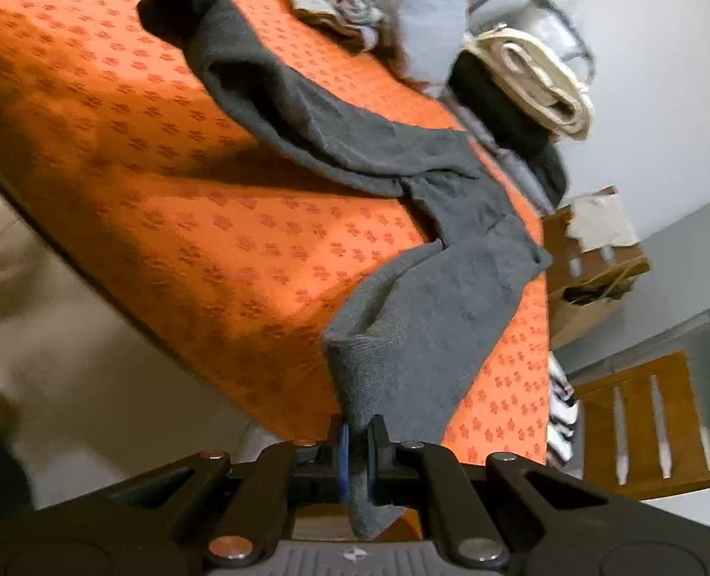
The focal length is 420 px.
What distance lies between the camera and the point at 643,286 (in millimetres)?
1204

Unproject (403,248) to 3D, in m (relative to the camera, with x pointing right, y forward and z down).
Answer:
(0.039, 0.345, -0.033)

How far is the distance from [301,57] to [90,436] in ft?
2.647

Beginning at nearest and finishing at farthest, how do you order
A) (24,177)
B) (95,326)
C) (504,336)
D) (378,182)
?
(24,177)
(378,182)
(504,336)
(95,326)

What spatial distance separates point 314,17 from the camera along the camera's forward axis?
446 mm

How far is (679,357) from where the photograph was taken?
0.868m

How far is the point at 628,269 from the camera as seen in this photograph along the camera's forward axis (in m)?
0.982

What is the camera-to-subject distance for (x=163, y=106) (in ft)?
0.793

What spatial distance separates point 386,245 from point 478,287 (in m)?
0.093

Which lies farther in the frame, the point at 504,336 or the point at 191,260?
the point at 504,336

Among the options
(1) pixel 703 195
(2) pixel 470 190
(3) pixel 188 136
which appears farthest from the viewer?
(1) pixel 703 195

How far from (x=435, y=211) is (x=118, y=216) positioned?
271mm

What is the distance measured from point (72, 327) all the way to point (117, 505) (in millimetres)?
946

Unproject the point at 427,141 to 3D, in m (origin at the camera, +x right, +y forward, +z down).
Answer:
(0.081, 0.451, -0.165)

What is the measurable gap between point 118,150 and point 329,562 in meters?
0.236

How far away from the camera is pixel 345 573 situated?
0.158ft

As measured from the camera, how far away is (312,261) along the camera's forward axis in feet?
0.879

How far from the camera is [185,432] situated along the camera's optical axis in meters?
0.864

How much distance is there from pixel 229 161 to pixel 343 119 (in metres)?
0.134

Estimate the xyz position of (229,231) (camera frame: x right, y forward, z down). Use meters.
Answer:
(-0.072, 0.234, -0.033)

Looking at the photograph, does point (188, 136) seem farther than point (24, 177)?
Yes

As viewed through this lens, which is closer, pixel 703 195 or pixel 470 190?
pixel 470 190

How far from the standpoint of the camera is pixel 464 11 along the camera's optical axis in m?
0.524
